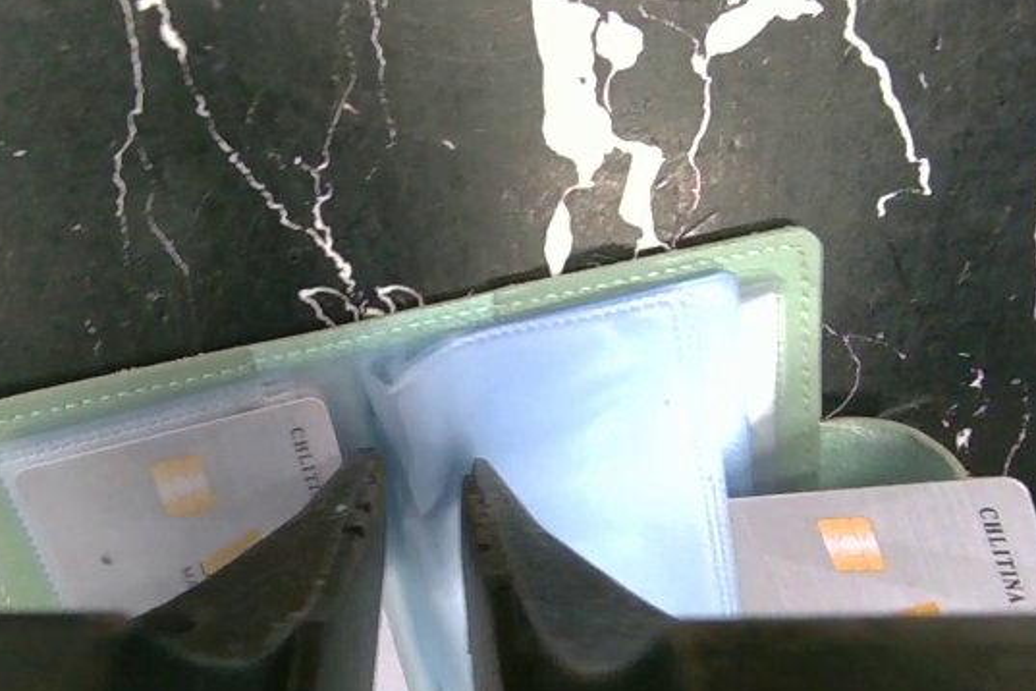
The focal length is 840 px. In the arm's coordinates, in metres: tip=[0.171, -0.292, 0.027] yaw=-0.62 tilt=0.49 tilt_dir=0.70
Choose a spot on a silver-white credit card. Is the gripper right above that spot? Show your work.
Silver-white credit card: pixel (926, 547)
Where the gripper would land: (418, 468)
Offset right in the picture ≈ 0.085 m
Offset up in the picture ≈ -0.009 m
Picture right, in the arm's axes = (cos(yaw), sin(yaw)) = (cos(-0.62), sin(-0.62)) = (0.814, -0.581)
Picture up, in the arm's axes = (-sin(yaw), cos(yaw)) = (0.581, 0.814)
Move = offset right · picture right + offset up · picture up = 0.085 · (0.814, -0.581) + (-0.009) · (0.581, 0.814) = (0.064, -0.057) m
New position = tip + move = (0.171, -0.292) + (0.064, -0.057) = (0.235, -0.349) m
Distance to move = √(0.064² + (-0.057)²) = 0.086 m
Lined up (within 0.02 m)? 0.086 ≥ 0.02, so no
